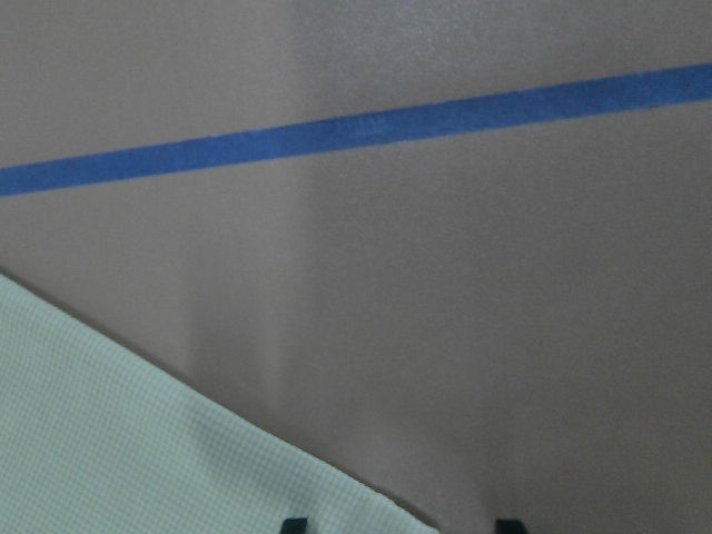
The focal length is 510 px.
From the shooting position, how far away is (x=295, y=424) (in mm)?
162

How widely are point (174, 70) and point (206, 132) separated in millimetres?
24

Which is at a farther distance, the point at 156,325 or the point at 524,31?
the point at 156,325

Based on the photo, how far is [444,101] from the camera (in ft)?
0.505

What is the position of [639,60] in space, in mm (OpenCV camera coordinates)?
(80, -58, 145)

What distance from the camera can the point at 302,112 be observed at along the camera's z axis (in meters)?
0.161

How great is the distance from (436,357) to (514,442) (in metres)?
0.033

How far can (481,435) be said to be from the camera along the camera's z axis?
0.500 feet

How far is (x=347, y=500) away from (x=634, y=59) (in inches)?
6.05

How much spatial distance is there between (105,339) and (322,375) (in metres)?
0.075

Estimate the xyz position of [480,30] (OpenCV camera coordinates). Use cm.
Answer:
(3.6, -7.0, 15.2)

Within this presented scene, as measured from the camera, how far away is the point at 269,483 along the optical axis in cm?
16.3

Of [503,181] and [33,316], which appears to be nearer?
[503,181]

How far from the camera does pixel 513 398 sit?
0.151m

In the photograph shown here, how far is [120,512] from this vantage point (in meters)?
0.172

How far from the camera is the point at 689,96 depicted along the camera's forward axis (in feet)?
0.469

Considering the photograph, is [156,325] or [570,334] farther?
[156,325]

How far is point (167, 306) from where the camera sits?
0.170 meters

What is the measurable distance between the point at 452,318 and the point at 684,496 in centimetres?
8.1

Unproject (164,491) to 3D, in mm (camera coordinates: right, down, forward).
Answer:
(-64, 75, 170)

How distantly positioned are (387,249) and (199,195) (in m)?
0.064
